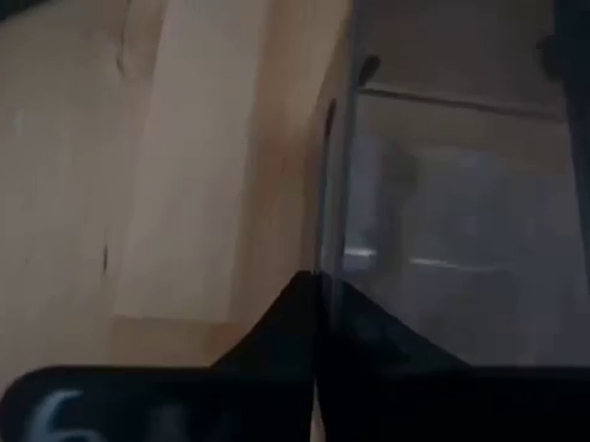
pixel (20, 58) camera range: 14.3 centimetres.
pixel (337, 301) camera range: 8.4 centimetres.
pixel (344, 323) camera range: 7.5 centimetres.
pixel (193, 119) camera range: 16.4 centimetres.
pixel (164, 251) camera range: 14.7 centimetres.
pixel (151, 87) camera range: 16.0 centimetres.
